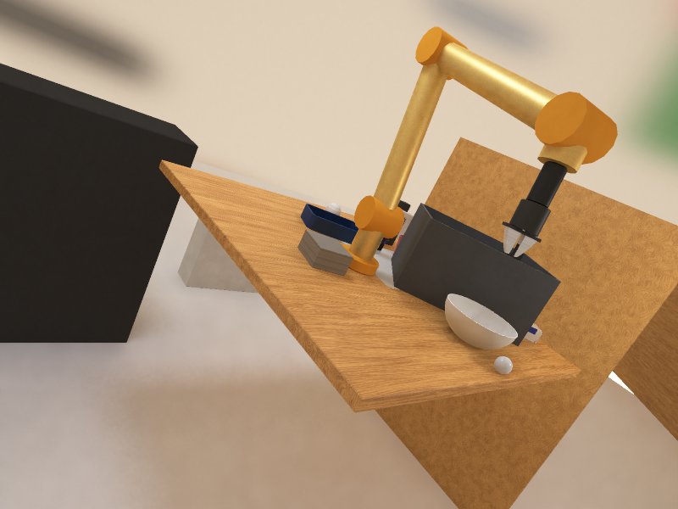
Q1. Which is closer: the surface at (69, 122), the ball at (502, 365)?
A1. the ball at (502, 365)

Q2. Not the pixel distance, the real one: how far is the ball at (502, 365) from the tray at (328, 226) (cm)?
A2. about 68.3 centimeters

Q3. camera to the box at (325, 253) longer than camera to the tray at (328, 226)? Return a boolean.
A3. false

